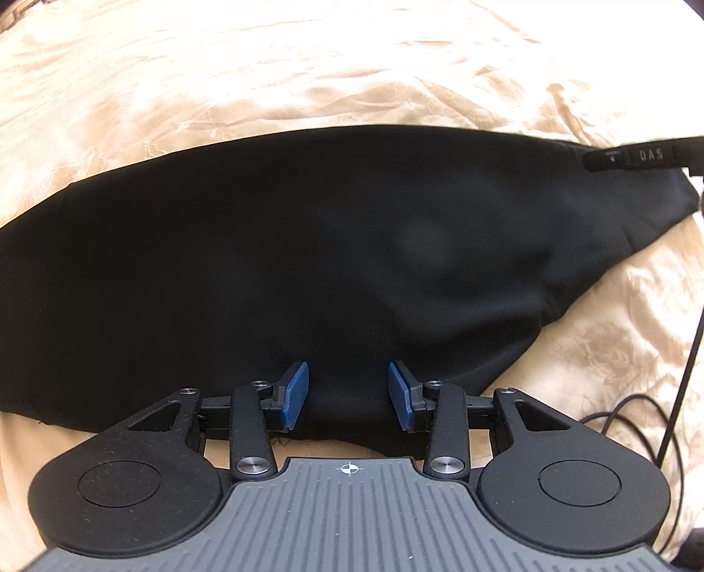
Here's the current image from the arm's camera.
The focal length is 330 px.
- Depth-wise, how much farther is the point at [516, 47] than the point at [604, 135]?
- Around 51 millimeters, I think.
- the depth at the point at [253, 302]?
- Roughly 147 millimeters from the viewpoint.
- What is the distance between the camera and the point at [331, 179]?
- I'd estimate 164 millimeters.
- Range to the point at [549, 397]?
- Roughly 154 millimeters.
